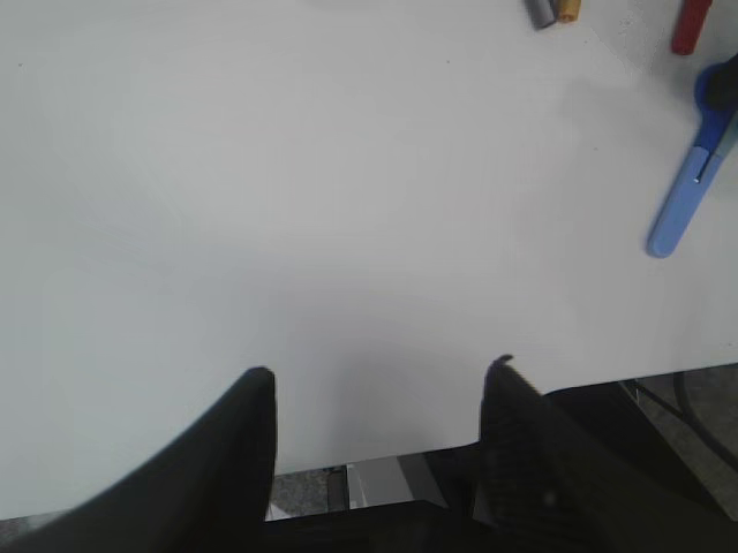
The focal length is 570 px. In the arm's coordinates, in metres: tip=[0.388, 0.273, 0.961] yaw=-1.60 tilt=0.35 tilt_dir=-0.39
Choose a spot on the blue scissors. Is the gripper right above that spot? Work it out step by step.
Blue scissors: pixel (716, 138)
Where the gripper would land: (328, 298)
Offset right in the image ≈ 0.229 m
Offset up in the image ≈ 0.096 m
Image right, in the arm's axes = (cos(yaw), sin(yaw)) = (cos(-1.60), sin(-1.60)) = (-0.029, -1.000)
Image up, in the arm's axes = (-sin(yaw), cos(yaw)) = (1.000, -0.029)
Move = offset right × image right + offset up × image up = 0.229 × (-0.029, -1.000) + 0.096 × (1.000, -0.029) = (0.089, -0.232) m
New position = tip + move = (0.388, 0.273) + (0.089, -0.232) = (0.477, 0.041) m
Distance to move = √(0.089² + (-0.232)²) = 0.248 m
Lined up (within 0.02 m)? 0.248 ≥ 0.02, so no
